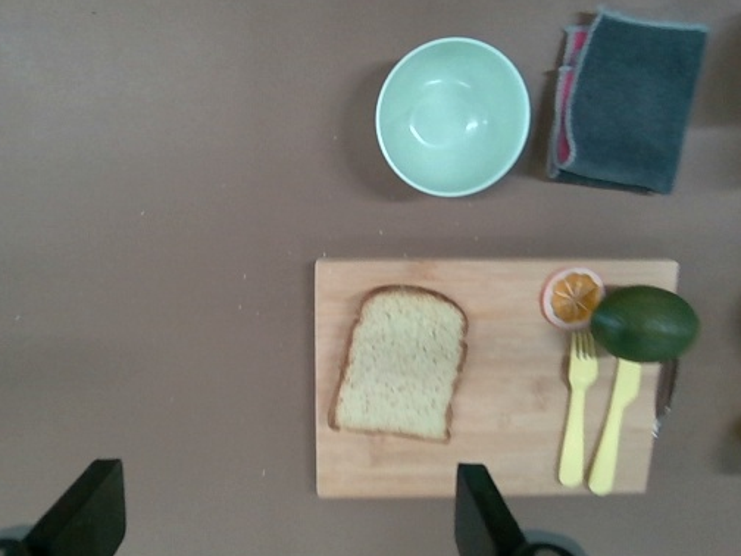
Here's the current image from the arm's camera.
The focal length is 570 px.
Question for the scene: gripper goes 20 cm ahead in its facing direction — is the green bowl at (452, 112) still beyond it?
yes
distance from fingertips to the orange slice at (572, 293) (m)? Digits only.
0.415
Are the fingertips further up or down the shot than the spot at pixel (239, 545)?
up
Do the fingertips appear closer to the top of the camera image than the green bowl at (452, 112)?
no
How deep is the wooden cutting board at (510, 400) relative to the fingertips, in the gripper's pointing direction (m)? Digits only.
0.364
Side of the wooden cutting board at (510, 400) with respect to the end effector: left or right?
right
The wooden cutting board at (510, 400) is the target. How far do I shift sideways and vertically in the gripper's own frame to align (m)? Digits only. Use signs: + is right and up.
[0.183, -0.107]
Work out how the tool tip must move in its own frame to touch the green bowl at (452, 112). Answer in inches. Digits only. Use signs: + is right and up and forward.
[4.5, 6.1, 13.0]
